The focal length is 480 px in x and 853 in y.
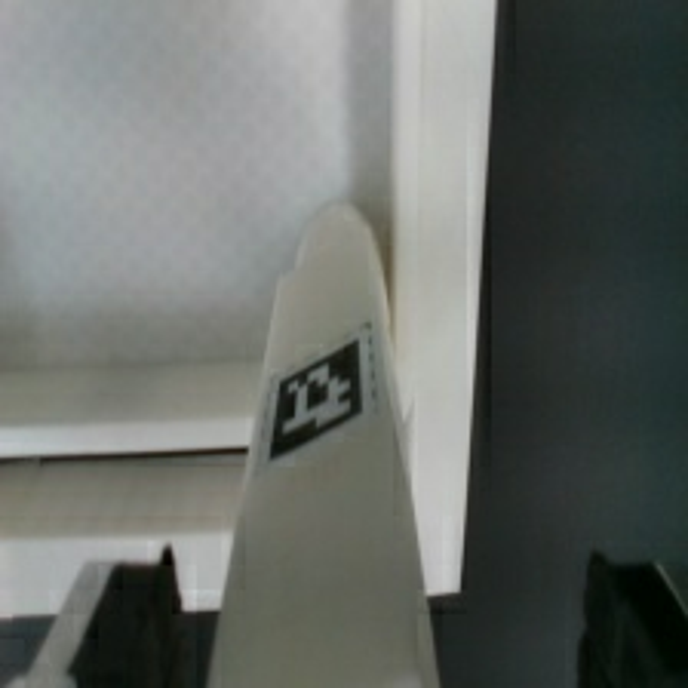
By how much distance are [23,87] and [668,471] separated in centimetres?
26.7

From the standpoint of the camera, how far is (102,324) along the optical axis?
190 millimetres

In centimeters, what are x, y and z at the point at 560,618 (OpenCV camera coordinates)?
(10.0, 7.5, 23.0)

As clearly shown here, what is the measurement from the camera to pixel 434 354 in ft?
0.547

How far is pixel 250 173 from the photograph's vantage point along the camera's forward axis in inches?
7.00

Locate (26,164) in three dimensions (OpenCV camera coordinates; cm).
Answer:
(-11.6, -3.5, 17.5)

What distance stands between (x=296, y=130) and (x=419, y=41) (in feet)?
0.167

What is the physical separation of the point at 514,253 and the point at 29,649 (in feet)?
0.794

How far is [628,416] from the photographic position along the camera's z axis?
20.4 centimetres

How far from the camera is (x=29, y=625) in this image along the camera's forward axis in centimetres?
22.6

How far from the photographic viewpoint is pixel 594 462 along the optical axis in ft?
0.686

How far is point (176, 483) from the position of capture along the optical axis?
19.3cm

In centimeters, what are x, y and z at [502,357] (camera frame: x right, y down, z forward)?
(6.2, 0.4, 19.7)

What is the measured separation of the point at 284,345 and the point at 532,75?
10.8cm

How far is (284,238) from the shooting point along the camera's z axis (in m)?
0.184

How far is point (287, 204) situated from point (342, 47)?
0.123 feet

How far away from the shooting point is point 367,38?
0.549ft

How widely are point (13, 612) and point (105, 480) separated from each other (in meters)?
0.043

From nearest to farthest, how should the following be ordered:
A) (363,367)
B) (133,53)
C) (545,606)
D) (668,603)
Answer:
1. (668,603)
2. (363,367)
3. (133,53)
4. (545,606)

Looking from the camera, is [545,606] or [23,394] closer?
[23,394]

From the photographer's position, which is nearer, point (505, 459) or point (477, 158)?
point (477, 158)

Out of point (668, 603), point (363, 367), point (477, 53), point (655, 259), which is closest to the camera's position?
point (668, 603)

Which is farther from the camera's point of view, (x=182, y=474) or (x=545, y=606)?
(x=545, y=606)
